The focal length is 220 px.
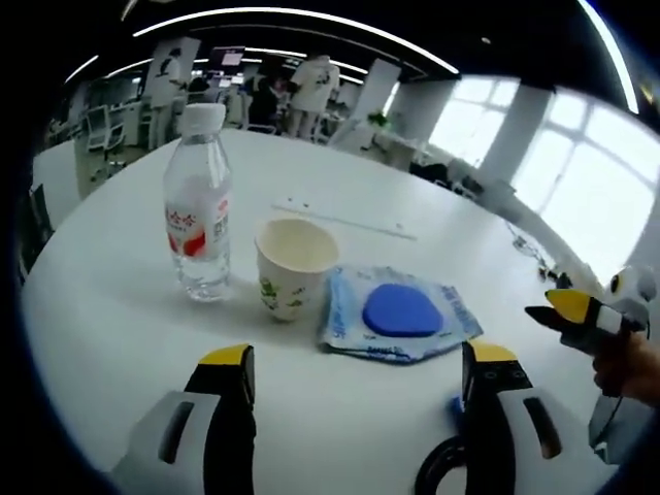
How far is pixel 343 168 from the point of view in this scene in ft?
2.18

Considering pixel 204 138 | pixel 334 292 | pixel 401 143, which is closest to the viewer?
pixel 204 138

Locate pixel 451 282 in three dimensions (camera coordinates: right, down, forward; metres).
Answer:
(0.181, 0.049, 0.366)

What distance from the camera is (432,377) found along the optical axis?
20.4 centimetres

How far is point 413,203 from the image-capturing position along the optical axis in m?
0.63

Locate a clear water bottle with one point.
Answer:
(198, 206)

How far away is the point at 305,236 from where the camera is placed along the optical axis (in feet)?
0.66

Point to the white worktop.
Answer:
[113,308]

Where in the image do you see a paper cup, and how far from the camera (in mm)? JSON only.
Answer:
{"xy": [294, 269], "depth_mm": 152}

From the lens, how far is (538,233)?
169.1cm

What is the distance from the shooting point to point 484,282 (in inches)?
16.37

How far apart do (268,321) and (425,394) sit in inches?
7.02

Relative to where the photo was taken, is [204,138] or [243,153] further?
[243,153]

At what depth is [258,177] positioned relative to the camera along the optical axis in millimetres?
427

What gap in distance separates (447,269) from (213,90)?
3.49m

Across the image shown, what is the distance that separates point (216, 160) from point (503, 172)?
10.269 ft

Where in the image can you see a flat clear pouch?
[396, 315]

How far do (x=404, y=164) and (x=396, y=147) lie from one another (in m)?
0.53

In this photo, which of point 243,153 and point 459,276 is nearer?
point 459,276

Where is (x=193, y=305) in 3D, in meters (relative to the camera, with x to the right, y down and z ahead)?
(-0.159, 0.051, 0.174)

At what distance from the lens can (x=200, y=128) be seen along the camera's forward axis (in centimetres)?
9.8
